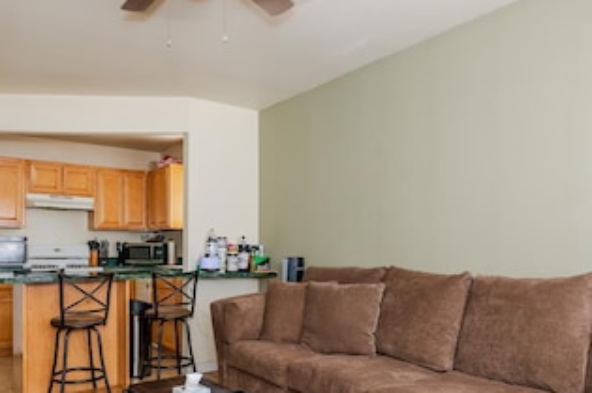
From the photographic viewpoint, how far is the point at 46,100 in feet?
13.9

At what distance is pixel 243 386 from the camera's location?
3147 mm

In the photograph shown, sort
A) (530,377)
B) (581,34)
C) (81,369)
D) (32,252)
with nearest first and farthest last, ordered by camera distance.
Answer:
(530,377) < (581,34) < (81,369) < (32,252)

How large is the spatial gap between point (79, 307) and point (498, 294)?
291cm

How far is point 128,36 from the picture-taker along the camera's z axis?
3180mm

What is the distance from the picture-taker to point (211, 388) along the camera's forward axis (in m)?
2.32

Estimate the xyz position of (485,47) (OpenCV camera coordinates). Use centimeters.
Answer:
(107, -82, 311)

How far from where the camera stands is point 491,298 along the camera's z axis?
2590 millimetres

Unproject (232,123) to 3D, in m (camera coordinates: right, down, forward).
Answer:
(-0.63, -0.66, 4.76)

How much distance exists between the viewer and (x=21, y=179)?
514cm

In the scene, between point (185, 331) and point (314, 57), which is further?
point (185, 331)

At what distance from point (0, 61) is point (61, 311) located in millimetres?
1824

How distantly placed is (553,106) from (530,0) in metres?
0.59

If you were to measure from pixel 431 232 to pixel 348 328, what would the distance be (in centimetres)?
85

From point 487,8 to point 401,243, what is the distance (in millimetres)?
1465

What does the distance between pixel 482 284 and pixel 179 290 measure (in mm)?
2376

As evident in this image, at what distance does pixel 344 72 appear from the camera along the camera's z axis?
3959 mm

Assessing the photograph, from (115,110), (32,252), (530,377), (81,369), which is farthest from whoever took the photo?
(32,252)

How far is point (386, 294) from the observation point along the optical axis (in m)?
3.04

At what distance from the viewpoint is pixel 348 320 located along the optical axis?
297 cm

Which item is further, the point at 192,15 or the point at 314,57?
the point at 314,57

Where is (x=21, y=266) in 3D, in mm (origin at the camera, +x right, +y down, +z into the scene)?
(-2934, 751, 4921)
